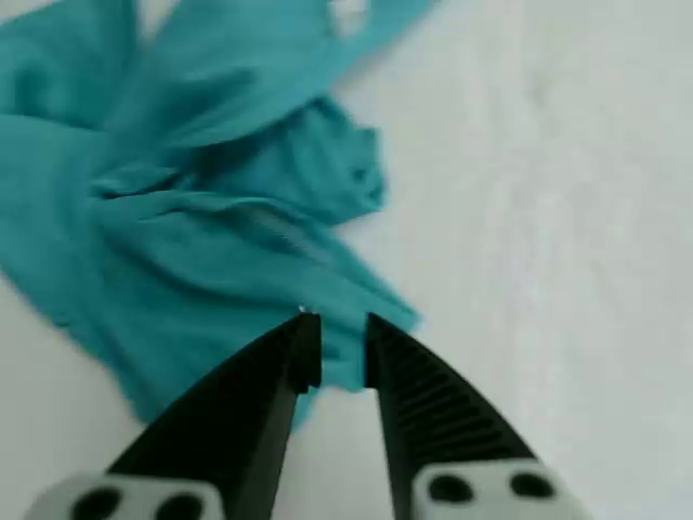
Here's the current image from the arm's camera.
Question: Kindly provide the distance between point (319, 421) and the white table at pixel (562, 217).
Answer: 0.127 m

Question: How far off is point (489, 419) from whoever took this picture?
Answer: 0.092 m

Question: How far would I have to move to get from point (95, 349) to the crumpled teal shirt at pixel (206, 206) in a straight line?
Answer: 0.085 m

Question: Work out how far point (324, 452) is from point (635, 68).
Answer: 0.192 m

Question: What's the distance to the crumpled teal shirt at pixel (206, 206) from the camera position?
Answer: 0.203 m

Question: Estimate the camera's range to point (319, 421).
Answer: 0.206 m

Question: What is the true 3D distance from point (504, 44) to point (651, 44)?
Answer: 0.052 m

